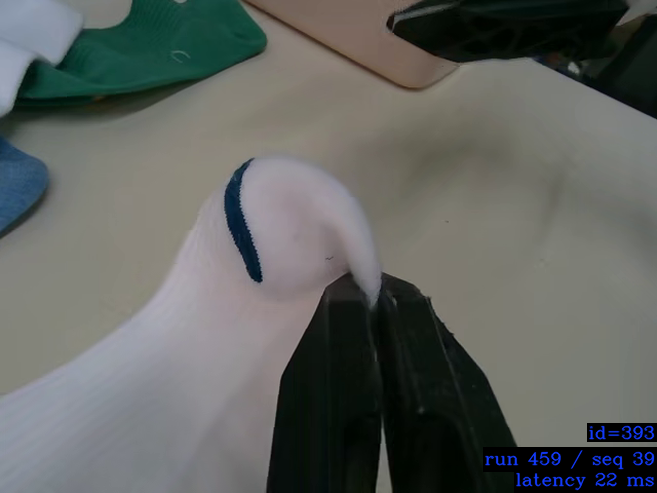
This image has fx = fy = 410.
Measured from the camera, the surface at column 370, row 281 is 82 millimetres away.
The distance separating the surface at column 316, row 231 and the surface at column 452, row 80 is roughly 350 millimetres.
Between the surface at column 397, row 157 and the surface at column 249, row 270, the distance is 184 millimetres.
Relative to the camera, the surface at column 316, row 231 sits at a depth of 92 millimetres.
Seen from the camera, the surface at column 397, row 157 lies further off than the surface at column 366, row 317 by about 189 millimetres.
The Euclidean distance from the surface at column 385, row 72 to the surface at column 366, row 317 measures 304 millimetres.
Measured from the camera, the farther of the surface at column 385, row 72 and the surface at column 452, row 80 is the surface at column 452, row 80.
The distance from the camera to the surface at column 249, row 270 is 100 millimetres.
